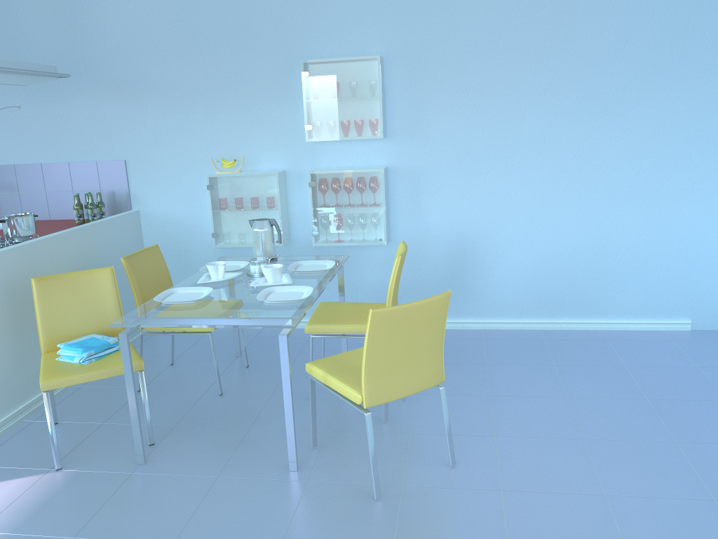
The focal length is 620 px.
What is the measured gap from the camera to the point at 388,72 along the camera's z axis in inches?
142

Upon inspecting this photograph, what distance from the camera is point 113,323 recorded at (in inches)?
93.5

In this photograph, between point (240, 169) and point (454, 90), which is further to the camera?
point (240, 169)

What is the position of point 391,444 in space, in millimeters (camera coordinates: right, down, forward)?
(134, 719, 2557)

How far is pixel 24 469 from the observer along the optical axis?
250cm

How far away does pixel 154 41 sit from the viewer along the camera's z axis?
3.76 meters

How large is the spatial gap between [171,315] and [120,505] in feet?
2.33

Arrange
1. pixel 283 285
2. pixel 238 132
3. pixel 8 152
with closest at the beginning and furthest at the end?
pixel 283 285, pixel 238 132, pixel 8 152

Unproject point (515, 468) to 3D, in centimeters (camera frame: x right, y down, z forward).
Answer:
(59, 75, 234)

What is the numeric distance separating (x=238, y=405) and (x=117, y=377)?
2.78 feet

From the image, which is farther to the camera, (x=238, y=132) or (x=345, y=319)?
(x=238, y=132)

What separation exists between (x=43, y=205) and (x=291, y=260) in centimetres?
194

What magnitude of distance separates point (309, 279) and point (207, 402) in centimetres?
80

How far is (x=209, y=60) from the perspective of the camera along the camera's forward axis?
12.3 feet

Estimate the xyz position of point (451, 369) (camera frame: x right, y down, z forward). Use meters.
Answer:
(0.49, 0.53, 3.28)

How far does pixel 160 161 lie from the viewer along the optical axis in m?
3.94

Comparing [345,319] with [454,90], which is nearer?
[345,319]

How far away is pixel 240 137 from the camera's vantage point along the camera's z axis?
382 cm

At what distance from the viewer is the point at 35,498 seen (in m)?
2.30

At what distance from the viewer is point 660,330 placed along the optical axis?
12.2 ft

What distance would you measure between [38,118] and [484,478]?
3.51 metres

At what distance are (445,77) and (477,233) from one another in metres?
0.93

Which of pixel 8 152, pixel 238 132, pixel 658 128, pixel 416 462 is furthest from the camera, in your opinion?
pixel 8 152
